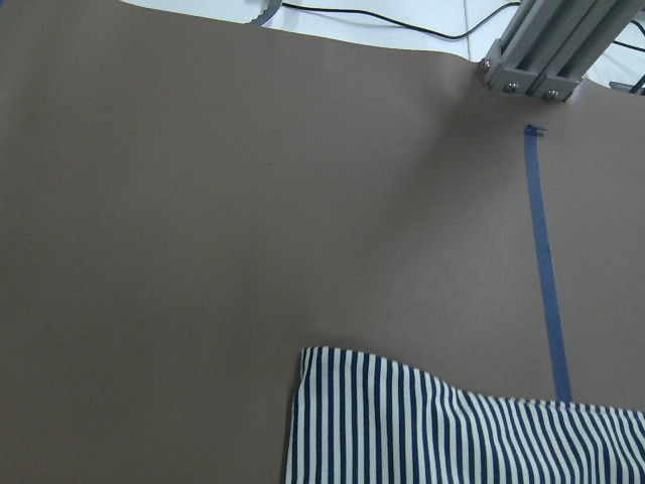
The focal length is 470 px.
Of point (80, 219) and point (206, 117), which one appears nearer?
point (80, 219)

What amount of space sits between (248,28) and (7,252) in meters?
0.231

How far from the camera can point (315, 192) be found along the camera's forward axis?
1.017 ft

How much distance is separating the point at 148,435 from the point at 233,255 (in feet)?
0.350

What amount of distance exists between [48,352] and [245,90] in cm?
21.0

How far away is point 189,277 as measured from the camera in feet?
0.899

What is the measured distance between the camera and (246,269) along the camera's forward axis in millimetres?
281

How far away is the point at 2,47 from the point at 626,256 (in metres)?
0.455

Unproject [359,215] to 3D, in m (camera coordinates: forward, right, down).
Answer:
(0.307, 0.024, -0.019)

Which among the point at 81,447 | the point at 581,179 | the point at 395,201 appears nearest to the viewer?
the point at 81,447

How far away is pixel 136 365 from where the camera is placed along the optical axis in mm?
250

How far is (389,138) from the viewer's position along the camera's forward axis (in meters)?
0.336

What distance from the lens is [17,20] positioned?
1.094 feet

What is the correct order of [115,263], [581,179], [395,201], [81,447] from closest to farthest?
1. [81,447]
2. [115,263]
3. [395,201]
4. [581,179]

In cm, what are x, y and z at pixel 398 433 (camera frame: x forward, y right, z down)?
(24.9, 4.0, 10.0)

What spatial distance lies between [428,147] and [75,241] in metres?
0.240

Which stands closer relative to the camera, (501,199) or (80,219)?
(80,219)

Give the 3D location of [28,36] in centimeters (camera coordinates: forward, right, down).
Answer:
(32.9, -20.8, -14.7)

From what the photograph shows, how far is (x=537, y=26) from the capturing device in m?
0.318

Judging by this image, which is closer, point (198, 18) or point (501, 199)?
point (501, 199)

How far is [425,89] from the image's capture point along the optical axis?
14.21 inches

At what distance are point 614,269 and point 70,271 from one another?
345 millimetres

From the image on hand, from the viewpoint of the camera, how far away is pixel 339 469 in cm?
24.0
